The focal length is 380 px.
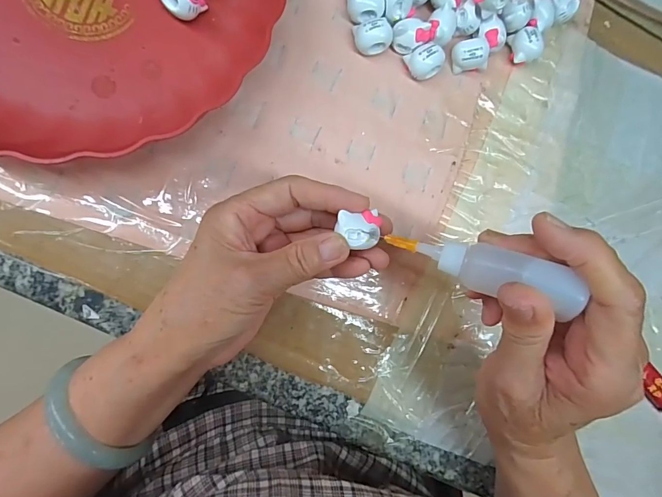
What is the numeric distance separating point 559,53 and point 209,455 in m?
0.41

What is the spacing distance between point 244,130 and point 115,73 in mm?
85

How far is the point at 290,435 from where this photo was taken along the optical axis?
0.30 meters

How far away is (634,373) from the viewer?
0.15m

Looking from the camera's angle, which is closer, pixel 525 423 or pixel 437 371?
pixel 525 423

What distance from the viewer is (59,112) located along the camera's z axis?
0.769 ft

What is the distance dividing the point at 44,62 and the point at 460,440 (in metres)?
0.38

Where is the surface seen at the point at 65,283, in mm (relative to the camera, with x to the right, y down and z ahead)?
(-166, 22, 239)

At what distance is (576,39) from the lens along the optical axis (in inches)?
12.39

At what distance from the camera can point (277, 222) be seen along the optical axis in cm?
22.7

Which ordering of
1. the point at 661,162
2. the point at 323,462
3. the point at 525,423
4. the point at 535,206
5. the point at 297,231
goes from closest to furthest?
1. the point at 525,423
2. the point at 297,231
3. the point at 323,462
4. the point at 535,206
5. the point at 661,162

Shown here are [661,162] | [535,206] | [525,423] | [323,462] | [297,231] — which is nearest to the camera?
[525,423]

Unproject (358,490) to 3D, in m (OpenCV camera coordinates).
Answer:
(0.015, 0.134, 0.211)

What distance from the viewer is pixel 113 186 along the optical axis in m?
0.24

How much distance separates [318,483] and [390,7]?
305 mm

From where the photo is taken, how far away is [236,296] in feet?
0.61

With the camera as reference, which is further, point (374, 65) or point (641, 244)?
point (641, 244)

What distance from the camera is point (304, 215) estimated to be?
0.750 feet

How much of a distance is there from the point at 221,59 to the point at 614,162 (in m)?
0.32

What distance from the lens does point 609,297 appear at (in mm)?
147

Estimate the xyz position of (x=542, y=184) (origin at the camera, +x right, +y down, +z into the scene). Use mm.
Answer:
(165, -50, 299)

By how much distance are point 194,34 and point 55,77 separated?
0.292 feet
